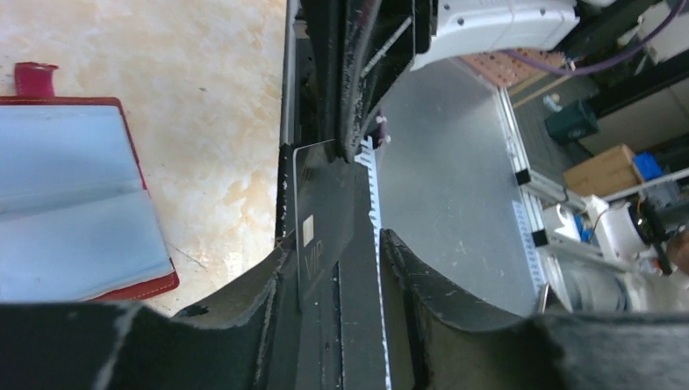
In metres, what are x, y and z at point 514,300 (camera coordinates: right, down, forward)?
(0.255, 0.158, 0.569)

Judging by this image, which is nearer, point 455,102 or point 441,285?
point 441,285

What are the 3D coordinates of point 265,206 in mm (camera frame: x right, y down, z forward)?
(-74, 11, 355)

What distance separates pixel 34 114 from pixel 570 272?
829 millimetres

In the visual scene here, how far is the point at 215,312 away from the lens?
0.07 metres

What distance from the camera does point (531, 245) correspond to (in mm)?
671

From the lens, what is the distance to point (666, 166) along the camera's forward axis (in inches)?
133.50

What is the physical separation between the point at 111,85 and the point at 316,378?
295 millimetres

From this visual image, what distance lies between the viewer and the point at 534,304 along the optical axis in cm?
60.1

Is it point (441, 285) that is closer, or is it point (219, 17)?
point (441, 285)

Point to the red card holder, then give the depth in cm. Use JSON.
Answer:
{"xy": [52, 198], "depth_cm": 24.2}

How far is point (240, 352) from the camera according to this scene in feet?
0.17

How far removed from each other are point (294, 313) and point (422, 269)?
0.117 ft

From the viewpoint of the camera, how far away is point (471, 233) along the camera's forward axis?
1.838 feet

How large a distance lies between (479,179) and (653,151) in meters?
4.16

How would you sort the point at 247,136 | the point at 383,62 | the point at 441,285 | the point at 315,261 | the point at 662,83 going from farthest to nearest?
the point at 662,83, the point at 247,136, the point at 383,62, the point at 315,261, the point at 441,285

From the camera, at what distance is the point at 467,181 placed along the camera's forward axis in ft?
2.00

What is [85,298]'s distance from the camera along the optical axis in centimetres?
23.4

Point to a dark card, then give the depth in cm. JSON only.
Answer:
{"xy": [317, 198], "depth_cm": 13.8}
